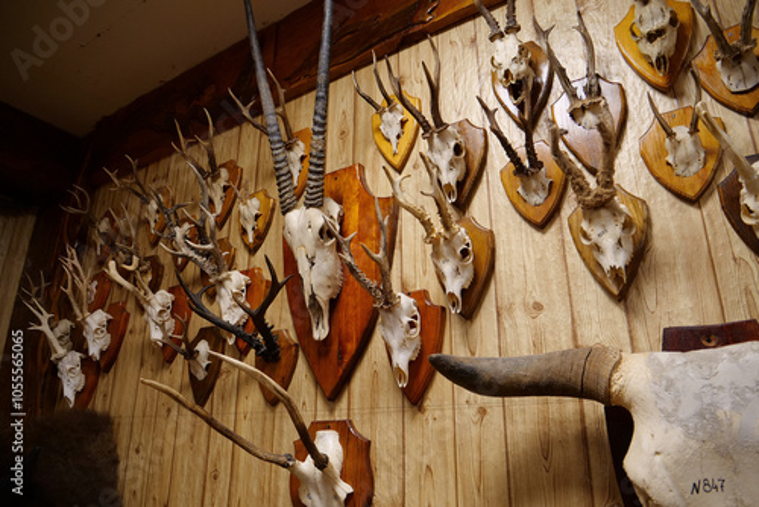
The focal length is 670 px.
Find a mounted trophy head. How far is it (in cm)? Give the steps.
Pixel: (437, 134)
Opposite edges: (428, 37), (457, 198)
Size in the image = sqrt((457 - 428)^2 + (198 - 37)^2) = 164 px
Actual size: about 39.1 cm
Depth = focal length * actual size / size in the image = 670 * 39.1 / 164 = 159.7 cm
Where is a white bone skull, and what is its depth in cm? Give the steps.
Pixel: (316, 258)
Opposite edges: (311, 208), (322, 339)
Size in the image = sqrt((322 - 311)^2 + (339 - 208)^2) = 131 px
Actual size: about 32.8 cm
Depth = focal length * actual size / size in the image = 670 * 32.8 / 131 = 167.8 cm
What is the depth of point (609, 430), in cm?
125.6
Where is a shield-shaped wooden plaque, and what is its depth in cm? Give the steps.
Pixel: (352, 295)
Opposite edges: (325, 395), (362, 167)
Size in the image = sqrt((362 - 325)^2 + (395 - 167)^2) = 231 px
Actual size: about 58.2 cm
Depth = focal length * actual size / size in the image = 670 * 58.2 / 231 = 168.8 cm
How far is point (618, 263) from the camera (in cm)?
132.1
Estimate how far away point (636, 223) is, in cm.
133.5
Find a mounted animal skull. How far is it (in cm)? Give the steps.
Pixel: (389, 305)
Opposite edges: (375, 199), (407, 383)
Size in the image = sqrt((407 - 375)^2 + (383 - 199)^2) = 187 px
Actual size: about 42.4 cm
Depth = focal length * actual size / size in the image = 670 * 42.4 / 187 = 151.9 cm
